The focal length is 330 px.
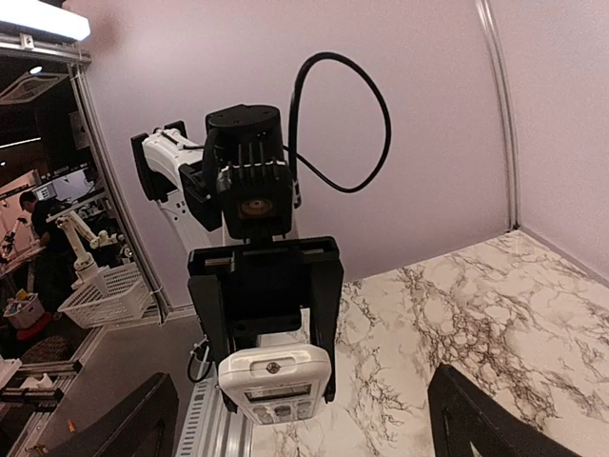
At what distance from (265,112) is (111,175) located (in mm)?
660

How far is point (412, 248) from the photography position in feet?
2.681

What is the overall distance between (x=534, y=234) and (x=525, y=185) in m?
0.134

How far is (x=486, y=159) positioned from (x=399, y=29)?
405 mm

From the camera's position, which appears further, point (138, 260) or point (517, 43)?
point (138, 260)

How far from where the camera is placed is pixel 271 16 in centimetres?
62.4

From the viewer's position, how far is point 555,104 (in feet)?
1.726

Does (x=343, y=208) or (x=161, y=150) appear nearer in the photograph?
(x=161, y=150)

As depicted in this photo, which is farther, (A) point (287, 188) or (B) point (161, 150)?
(B) point (161, 150)

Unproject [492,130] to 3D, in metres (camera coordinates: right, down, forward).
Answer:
(0.518, -0.252, 0.740)

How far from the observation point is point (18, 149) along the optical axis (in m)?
2.944

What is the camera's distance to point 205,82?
67.0 cm

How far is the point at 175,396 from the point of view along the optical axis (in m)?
0.096

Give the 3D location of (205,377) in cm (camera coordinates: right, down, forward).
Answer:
(-17.9, 29.4, 57.5)

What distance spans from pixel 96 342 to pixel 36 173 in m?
3.456

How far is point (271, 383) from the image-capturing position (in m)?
0.126

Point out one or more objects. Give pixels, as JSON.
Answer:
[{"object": "white basket", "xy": [105, 296]}]

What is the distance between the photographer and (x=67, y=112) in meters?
0.747
